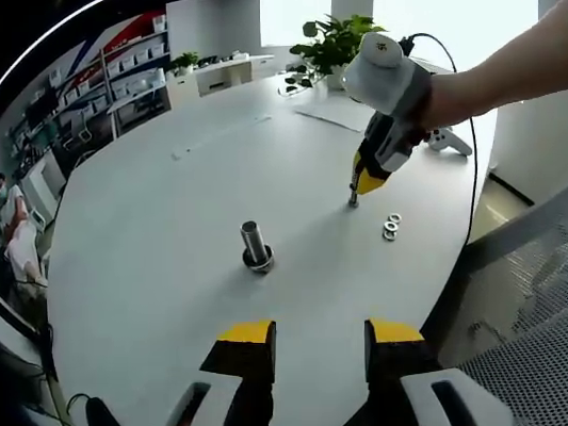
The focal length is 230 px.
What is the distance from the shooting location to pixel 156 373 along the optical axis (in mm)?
178

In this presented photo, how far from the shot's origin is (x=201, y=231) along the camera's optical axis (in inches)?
12.77

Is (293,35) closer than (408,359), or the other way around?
(408,359)

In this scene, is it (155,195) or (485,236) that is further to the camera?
(155,195)

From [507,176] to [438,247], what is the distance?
237.1cm

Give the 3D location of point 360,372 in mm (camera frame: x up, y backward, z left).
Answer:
(-154, -168, -69)

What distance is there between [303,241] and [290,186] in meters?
0.117

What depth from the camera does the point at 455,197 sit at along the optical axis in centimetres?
32.5

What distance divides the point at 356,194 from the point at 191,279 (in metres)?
0.259

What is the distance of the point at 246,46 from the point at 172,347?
4.934 meters

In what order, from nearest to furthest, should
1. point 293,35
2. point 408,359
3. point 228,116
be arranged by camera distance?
1. point 408,359
2. point 228,116
3. point 293,35

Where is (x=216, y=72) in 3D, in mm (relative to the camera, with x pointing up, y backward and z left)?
(2931, -3948, 1519)

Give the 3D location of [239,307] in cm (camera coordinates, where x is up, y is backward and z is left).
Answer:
(-10.5, -23.5, 5.3)

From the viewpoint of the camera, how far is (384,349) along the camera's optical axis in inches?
2.88

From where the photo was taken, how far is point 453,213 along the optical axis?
297 millimetres

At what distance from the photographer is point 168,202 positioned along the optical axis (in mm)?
386

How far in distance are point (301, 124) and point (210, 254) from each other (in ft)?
1.409

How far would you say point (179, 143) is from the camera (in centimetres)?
57.9

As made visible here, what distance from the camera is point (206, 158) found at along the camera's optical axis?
1.593 ft

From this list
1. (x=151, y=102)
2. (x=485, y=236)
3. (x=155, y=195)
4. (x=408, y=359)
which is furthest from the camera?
(x=151, y=102)

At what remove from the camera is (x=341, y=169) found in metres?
0.402

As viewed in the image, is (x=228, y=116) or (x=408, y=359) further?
(x=228, y=116)

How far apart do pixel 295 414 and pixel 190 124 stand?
31.65 inches
